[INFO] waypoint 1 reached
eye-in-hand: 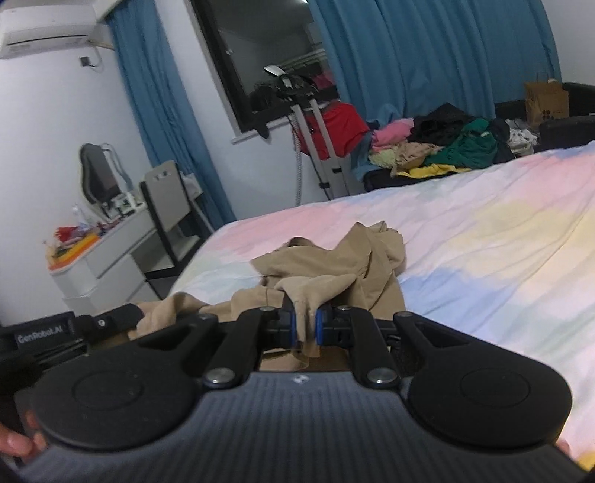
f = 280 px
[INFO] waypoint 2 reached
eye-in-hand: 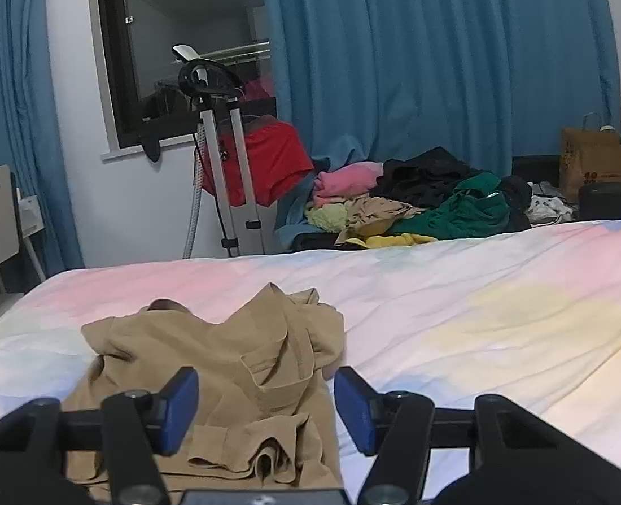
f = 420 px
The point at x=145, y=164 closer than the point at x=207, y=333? No.
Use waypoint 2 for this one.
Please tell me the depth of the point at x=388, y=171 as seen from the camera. About 4.7 ft.
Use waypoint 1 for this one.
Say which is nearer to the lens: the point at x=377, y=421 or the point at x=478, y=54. The point at x=377, y=421 sits closer.
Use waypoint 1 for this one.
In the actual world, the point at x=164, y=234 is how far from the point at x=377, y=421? Somewhere around 5.1 ft.
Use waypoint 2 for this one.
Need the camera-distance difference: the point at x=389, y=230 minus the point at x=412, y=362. It's 2.9 ft farther away.
